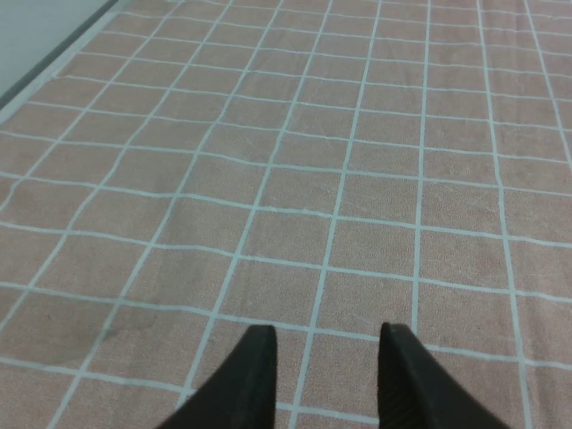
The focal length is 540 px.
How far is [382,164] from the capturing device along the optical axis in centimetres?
34.4

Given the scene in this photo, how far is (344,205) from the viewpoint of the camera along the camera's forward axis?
31.6 centimetres

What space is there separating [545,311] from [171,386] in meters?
0.18

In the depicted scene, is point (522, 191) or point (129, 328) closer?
point (129, 328)

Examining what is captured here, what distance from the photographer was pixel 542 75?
42.6 centimetres

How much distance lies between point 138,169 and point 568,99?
12.45 inches

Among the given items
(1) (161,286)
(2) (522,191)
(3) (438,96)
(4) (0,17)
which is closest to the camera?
(1) (161,286)

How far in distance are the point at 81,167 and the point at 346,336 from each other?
203 mm

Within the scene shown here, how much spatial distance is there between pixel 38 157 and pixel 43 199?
0.145 ft

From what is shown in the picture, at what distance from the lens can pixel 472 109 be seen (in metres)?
0.39

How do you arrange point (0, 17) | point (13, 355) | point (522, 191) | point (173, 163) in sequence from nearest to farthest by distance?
point (13, 355), point (522, 191), point (173, 163), point (0, 17)

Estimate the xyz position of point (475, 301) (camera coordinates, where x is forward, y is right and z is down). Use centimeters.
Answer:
(26.3, 9.4, 4.3)

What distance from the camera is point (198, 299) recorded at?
26.6 cm

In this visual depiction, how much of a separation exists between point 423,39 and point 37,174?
0.33 meters

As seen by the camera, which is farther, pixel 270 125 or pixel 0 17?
pixel 0 17

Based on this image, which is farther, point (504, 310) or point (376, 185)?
point (376, 185)

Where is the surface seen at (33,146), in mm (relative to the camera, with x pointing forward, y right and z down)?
(362, -165, -45)

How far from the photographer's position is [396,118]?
382 millimetres

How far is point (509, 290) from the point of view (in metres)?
0.27

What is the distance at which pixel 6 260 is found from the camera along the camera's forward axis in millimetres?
288

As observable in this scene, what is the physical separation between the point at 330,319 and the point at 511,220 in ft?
0.42

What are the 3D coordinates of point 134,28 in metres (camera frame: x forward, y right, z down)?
(0.491, -0.135, -0.166)

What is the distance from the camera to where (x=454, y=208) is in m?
0.31
